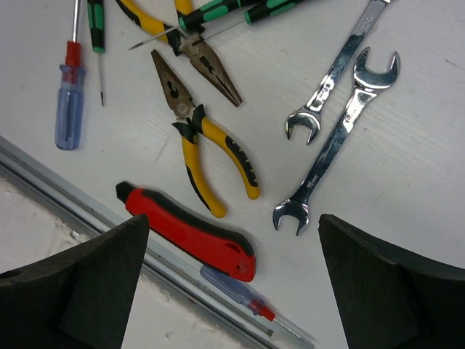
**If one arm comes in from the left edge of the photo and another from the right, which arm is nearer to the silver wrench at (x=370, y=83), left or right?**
Right

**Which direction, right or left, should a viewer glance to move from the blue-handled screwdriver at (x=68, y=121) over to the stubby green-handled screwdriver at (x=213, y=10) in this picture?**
Right

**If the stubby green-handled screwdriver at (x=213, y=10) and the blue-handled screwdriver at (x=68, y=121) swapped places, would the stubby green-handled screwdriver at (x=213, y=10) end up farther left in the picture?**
Yes

